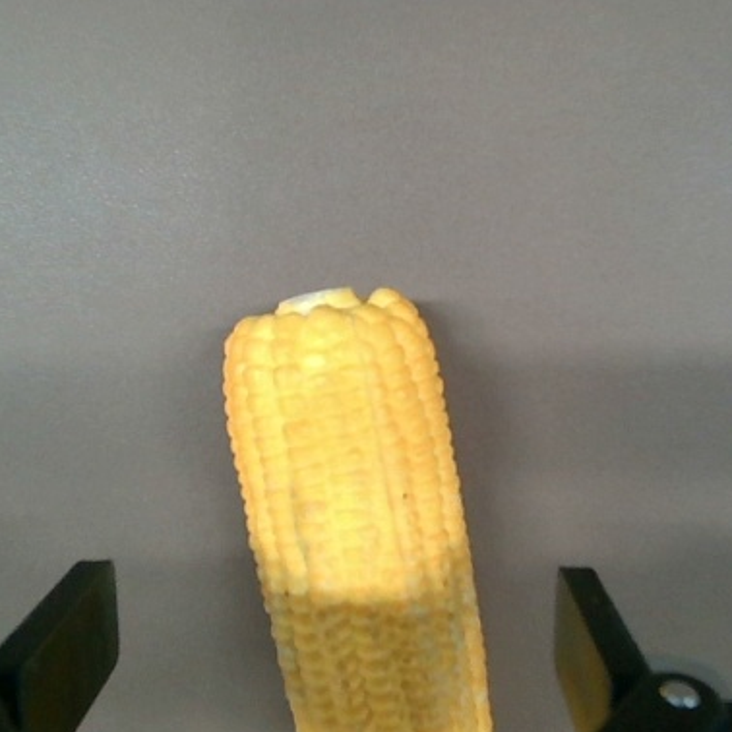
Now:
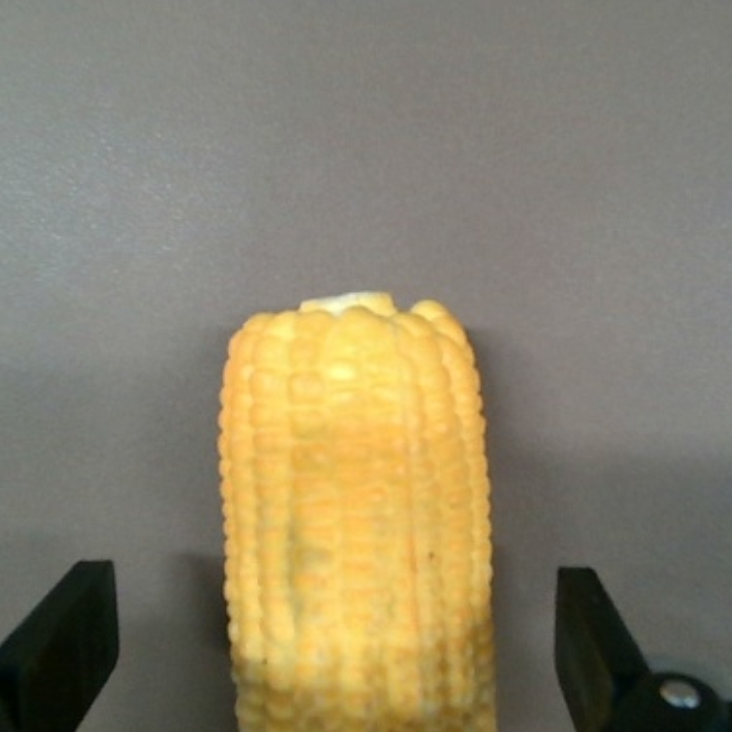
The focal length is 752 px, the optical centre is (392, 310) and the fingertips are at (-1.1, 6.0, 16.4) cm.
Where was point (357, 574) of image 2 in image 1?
[348, 517]
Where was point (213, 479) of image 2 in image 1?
[227, 455]
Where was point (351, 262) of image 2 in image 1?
[321, 259]
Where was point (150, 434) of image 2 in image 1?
[171, 424]
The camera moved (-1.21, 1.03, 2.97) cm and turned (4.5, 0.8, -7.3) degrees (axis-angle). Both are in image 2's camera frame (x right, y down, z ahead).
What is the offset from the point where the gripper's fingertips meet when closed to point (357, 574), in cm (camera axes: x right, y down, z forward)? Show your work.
Match in image 1: (348, 517)
Lens distortion: small
Without the rotation = (348, 517) rotated by (-4.5, -0.8, 7.3) degrees = (306, 574)
Disparity in x = 306 - 357 = -51 px
Pixels from centre = 306 - 392 = -86 px
Depth = (focal length × move right - pixels from centre × move ahead) / disparity = (752 × (-1.21) - (-86) × 2.97) / (-51) = (-909.92 - (-255.42)) / (-51) = -654.5 / (-51) = 12.8 cm
Right of the camera = (x - centre x) × depth / focal length = (357 - 392) × 12.8 / 752 = -0.6 cm
Down from the camera = (y - centre y) × depth / focal length = (574 - 310) × 12.8 / 752 = 4.5 cm
From the fingertips = (right, down, depth) - fingertips = (-0.6, 4.5, 12.8) - (-1.1, 6.0, 16.4) = (0.5, -1.5, -3.6) cm
Between the fingers? no
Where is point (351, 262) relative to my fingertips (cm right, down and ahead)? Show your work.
Match in image 1: (321, 259)
Lens distortion: small
Without the rotation = (321, 259) rotated by (-4.5, -0.8, 7.3) degrees = (314, 309)
Disparity in y = 309 - 262 = 47 px
Pixels from centre = 309 - 310 = -1 px
Depth = (focal length × move down - pixels from centre × move ahead) / disparity = (752 × 1.03 - (-1) × 2.97) / 47 = (774.56 - (-2.97)) / 47 = 777.53 / 47 = 16.5 cm
Right of the camera = (x - centre x) × depth / focal length = (351 - 392) × 16.5 / 752 = -0.9 cm
Down from the camera = (y - centre y) × depth / focal length = (262 - 310) × 16.5 / 752 = -1.1 cm
From the fingertips = (right, down, depth) - fingertips = (-0.9, -1.1, 16.5) - (-1.1, 6.0, 16.4) = (0.2, -7.1, 0.1) cm
Between the fingers? no
